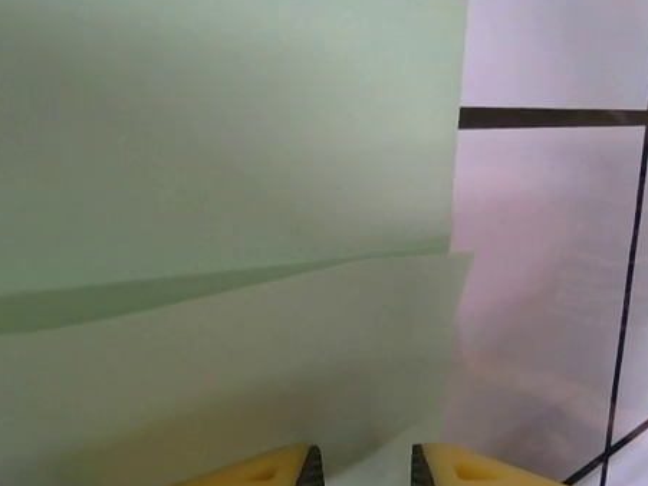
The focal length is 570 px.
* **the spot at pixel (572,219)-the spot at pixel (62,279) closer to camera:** The spot at pixel (62,279).
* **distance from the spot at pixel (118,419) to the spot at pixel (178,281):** 2cm.
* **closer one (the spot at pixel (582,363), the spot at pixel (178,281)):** The spot at pixel (178,281).
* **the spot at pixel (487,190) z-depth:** 11cm.
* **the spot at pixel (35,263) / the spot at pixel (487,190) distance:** 8cm.
